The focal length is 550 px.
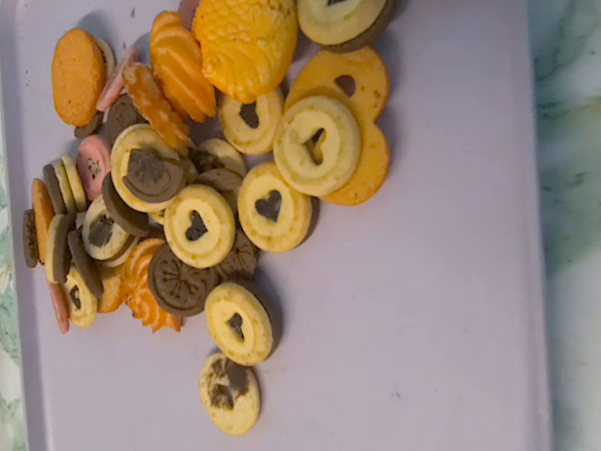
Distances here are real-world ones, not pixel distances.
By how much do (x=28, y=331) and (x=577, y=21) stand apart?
28.8 centimetres

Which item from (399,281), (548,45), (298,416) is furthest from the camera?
(298,416)

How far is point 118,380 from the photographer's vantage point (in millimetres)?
263

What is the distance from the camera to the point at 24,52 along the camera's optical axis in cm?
28.0

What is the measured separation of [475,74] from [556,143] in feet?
0.088

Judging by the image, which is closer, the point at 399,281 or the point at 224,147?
the point at 399,281

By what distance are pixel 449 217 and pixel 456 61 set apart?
1.66 inches

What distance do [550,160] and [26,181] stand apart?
25.9 centimetres

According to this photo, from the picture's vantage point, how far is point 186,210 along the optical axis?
0.206 meters

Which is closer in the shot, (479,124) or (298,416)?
(479,124)

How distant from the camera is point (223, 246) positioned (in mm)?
203

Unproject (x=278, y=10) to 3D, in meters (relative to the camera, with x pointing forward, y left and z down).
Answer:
(0.171, 0.008, -0.064)

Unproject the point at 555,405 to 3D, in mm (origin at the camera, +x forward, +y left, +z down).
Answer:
(167, -65, 44)

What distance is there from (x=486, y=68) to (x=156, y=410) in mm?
189

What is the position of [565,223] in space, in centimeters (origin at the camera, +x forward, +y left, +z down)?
(16.2, -6.7, -0.1)

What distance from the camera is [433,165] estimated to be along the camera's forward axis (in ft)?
0.574

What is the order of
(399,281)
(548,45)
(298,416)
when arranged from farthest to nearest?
1. (298,416)
2. (399,281)
3. (548,45)

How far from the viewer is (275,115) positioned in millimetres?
194

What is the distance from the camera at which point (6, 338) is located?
1.030ft

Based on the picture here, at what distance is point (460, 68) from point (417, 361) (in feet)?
0.274

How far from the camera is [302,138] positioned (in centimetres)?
18.3

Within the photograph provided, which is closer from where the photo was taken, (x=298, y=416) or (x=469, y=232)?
(x=469, y=232)

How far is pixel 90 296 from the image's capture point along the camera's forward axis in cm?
24.7
